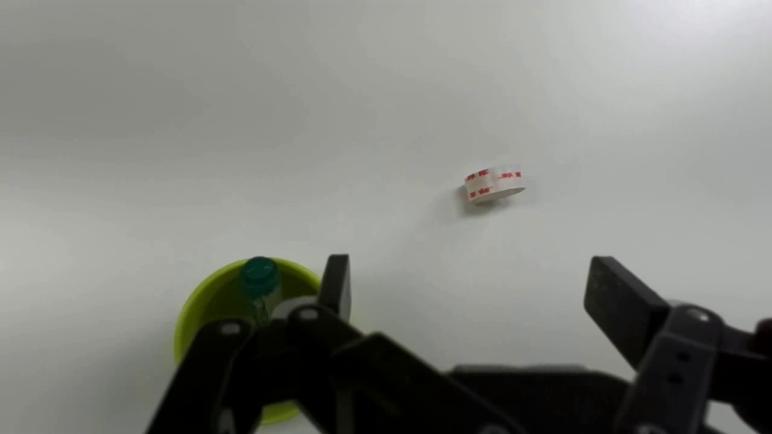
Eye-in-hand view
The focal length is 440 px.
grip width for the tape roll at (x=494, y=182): 2.4 centimetres
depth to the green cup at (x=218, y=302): 27.6 centimetres
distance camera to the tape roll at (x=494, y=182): 32.2 centimetres
